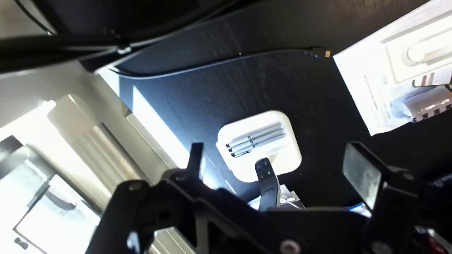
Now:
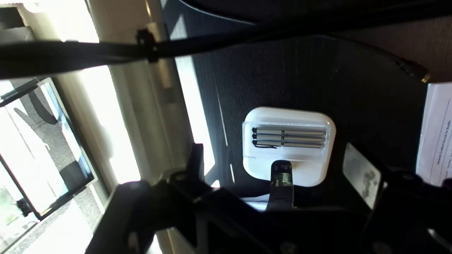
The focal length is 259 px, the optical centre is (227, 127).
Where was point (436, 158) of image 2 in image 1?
[372, 106]
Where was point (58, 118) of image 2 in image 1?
[74, 203]
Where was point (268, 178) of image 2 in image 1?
[256, 178]
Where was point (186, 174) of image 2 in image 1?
on the gripper
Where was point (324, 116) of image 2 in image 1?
[274, 111]
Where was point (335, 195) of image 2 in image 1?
[317, 168]
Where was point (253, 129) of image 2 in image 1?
[227, 145]
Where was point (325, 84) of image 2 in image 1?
[262, 89]
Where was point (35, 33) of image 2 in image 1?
[33, 146]
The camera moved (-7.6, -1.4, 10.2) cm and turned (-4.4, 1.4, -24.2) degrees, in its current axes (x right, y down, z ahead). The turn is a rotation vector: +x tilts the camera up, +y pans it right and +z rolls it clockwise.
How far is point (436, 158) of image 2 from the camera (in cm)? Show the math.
Same point in image 1: (372, 106)
Lens distortion: small
Without the rotation = (372, 106) rotated by (4.4, -1.4, 24.2) degrees = (364, 146)
Parallax in x = 364 - 436 = -72 px
Pixels from centre = 364 - 227 = 137 px
Depth = (focal length * move right - pixels from centre * move ahead) / parallax = (259 * (-7.6) - 137 * 10.2) / (-72) = (-1968.4 - 1397.4) / (-72) = -3365.8 / (-72) = 46.7 cm
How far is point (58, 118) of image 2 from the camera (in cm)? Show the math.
Same point in image 1: (74, 203)
Lens distortion: small
Without the rotation = (74, 203) rotated by (4.4, -1.4, 24.2) degrees = (53, 113)
Parallax in x = 53 - 58 = -5 px, too small to triangulate
Depth by eye: about 53.6 cm
